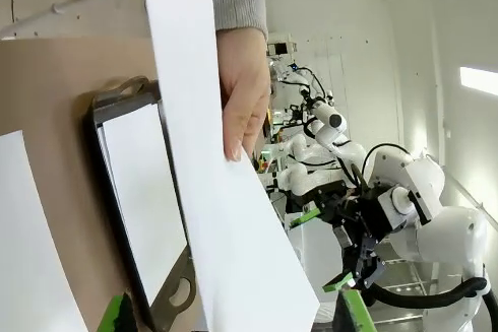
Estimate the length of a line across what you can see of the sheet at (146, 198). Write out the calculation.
Physical span ≈ 29.5 cm
Endpoints: (128, 112), (164, 279)
Span in pixels = √((164 − 128)² + (279 − 112)²) = 171 px
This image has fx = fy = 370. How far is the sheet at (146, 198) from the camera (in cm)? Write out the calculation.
Depth = focal length × physical span / span in pixels = 370 × 29.5 / 171 = 63.8 cm
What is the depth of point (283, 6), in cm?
439.2
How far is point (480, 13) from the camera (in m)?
2.146
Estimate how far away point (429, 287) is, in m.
4.089
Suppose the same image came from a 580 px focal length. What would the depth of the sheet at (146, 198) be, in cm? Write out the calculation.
Depth = focal length × physical span / span in pixels = 580 × 29.5 / 171 = 100.1 cm
